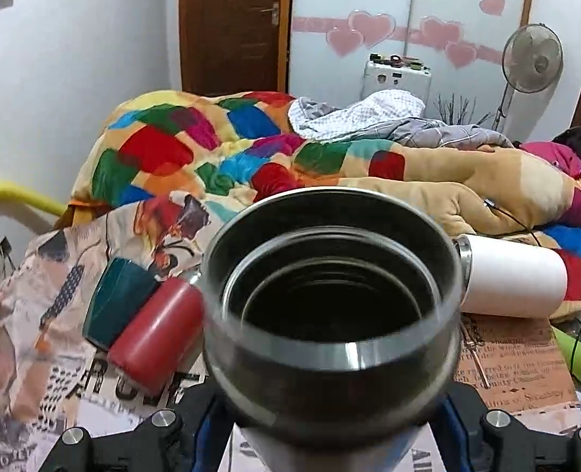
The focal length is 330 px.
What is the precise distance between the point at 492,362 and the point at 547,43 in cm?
178.9

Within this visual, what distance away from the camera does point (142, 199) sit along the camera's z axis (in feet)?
1.958

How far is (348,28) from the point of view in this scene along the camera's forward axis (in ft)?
5.616

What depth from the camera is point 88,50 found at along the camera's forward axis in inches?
52.50

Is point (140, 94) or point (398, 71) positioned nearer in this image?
point (398, 71)

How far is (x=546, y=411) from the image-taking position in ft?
0.720

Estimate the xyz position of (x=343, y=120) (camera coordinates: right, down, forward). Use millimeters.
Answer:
(150, -350, 953)

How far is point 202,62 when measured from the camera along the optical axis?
2.410 m

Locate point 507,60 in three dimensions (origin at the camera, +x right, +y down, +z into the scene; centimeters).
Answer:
(104.3, -92.8, 123.8)

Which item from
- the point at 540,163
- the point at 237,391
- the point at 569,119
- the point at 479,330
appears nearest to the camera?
the point at 237,391

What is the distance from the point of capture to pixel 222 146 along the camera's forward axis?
85.8 cm

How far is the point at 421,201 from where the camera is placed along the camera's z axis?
0.620m

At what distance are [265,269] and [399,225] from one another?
1.82 inches

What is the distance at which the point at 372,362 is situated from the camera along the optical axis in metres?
0.057

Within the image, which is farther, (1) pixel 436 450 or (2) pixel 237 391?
(1) pixel 436 450

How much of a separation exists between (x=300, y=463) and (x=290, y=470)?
13mm

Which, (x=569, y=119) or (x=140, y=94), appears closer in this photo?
(x=569, y=119)

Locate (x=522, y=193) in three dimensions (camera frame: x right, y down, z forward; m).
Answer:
(0.468, -0.100, 0.557)

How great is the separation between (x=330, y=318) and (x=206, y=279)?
63mm

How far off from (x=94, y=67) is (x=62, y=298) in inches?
62.30

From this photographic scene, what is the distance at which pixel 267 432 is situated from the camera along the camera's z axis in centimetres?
6.9

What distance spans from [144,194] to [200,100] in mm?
452

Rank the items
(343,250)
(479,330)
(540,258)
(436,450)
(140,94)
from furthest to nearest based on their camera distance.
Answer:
(140,94) → (479,330) → (540,258) → (436,450) → (343,250)
